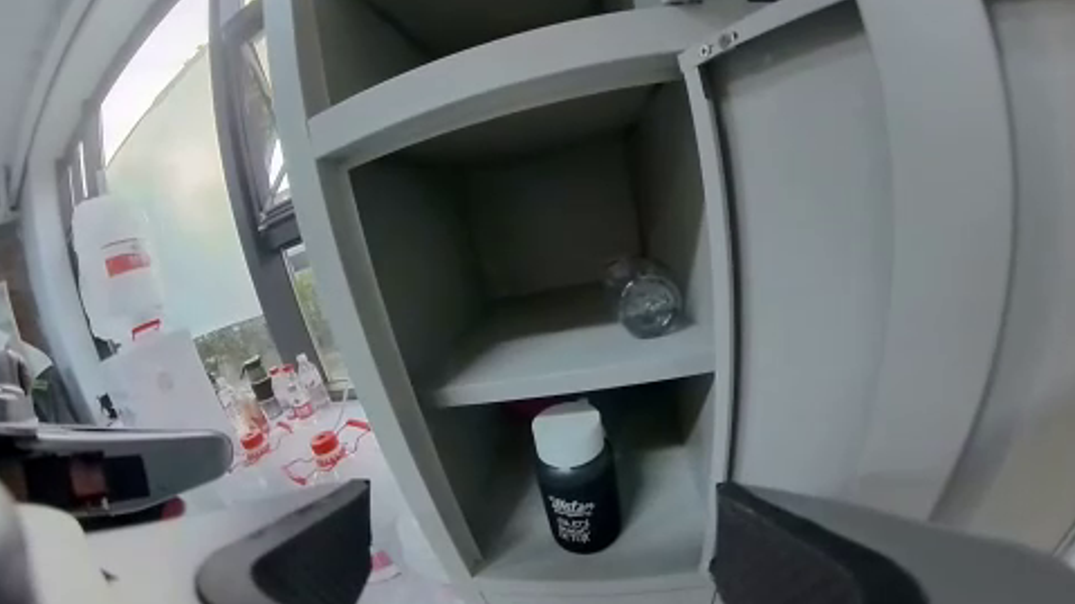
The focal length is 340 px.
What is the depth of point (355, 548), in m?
0.070
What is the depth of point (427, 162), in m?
0.416
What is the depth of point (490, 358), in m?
0.357
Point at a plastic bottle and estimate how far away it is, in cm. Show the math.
Pixel: (575, 465)
Edge pixels: (538, 484), (613, 471)
Size in pixels = √((613 - 538)² + (484 - 471)²) = 76 px
Real size ≈ 7.4 cm
Depth = focal length × real size / size in pixels = 340 × 7.4 / 76 = 33.1 cm
